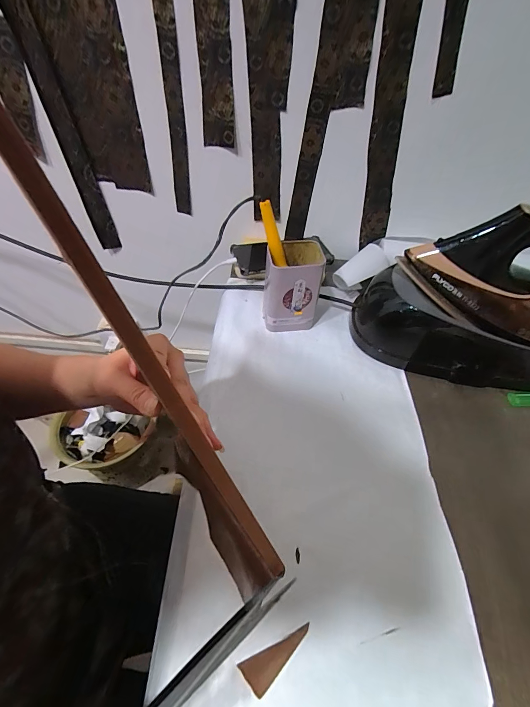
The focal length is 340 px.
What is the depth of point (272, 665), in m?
0.27
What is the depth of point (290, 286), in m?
0.46
